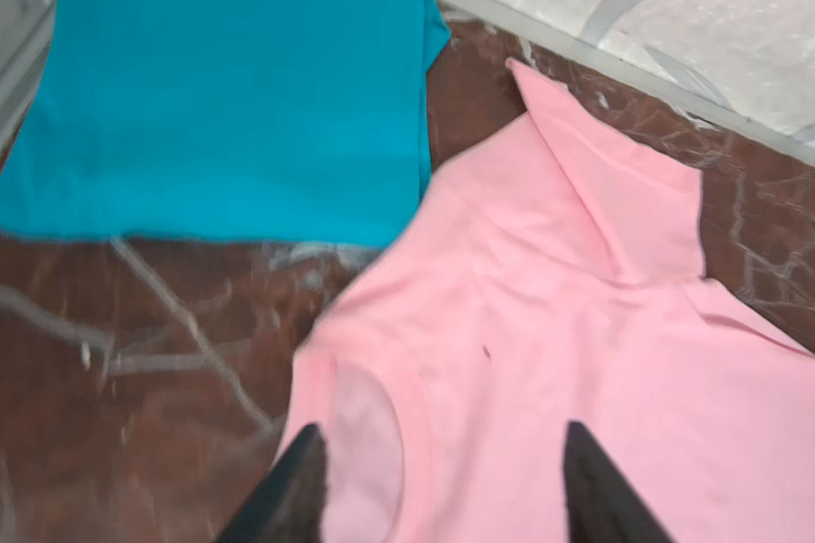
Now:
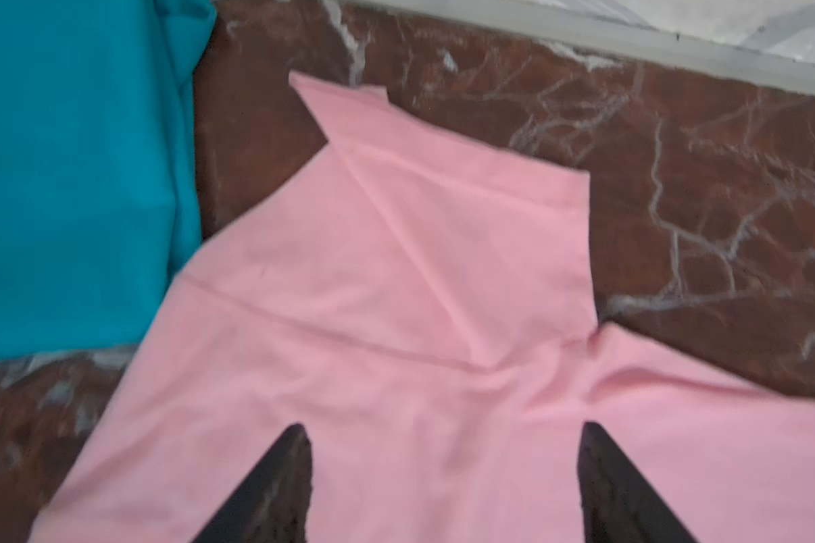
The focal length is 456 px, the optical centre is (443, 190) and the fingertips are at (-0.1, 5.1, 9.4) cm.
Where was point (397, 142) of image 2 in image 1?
[576, 121]
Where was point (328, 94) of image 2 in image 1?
[534, 77]
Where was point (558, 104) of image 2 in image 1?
[675, 147]
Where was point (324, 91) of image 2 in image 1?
[531, 75]
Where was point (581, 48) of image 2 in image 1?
[691, 112]
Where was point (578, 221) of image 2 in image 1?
[691, 201]
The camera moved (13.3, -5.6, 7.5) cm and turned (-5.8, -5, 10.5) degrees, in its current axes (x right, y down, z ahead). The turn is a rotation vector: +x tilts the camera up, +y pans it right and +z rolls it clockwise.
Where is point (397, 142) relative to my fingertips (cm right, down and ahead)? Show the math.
In image 1: (576, 121)
Lens distortion: small
Corrected for the turn = (576, 121) rotated by (5.8, 5, -10.5) degrees = (604, 42)
Disparity in x = 604 - 397 = 207 px
Pixels from centre = 604 - 443 = 161 px
Depth = (focal length * move right - pixels from centre * move ahead) / disparity = (456 * 13.3 - 161 * 7.5) / 207 = (6064.8 - 1207.5) / 207 = 4857.3 / 207 = 23.5 cm
Right of the camera: about -2.3 cm
Down from the camera: about -2.3 cm
From the fingertips = (right, down, depth) - fingertips = (-2.3, -2.3, 23.5) - (-0.1, 5.1, 9.4) = (-2.2, -7.4, 14.1) cm
Between the fingers? no
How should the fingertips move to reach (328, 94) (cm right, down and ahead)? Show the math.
In image 1: (534, 77)
Lens distortion: small
Corrected for the turn = (534, 77) rotated by (5.8, 5, -10.5) degrees = (552, 4)
Disparity in x = 552 - 328 = 224 px
Pixels from centre = 552 - 443 = 109 px
Depth = (focal length * move right - pixels from centre * move ahead) / disparity = (456 * 13.3 - 109 * 7.5) / 224 = (6064.8 - 817.5) / 224 = 5247.3 / 224 = 23.4 cm
Right of the camera: about -5.9 cm
Down from the camera: about -4.6 cm
From the fingertips = (right, down, depth) - fingertips = (-5.9, -4.6, 23.4) - (-0.1, 5.1, 9.4) = (-5.8, -9.7, 14.0) cm
Between the fingers? no
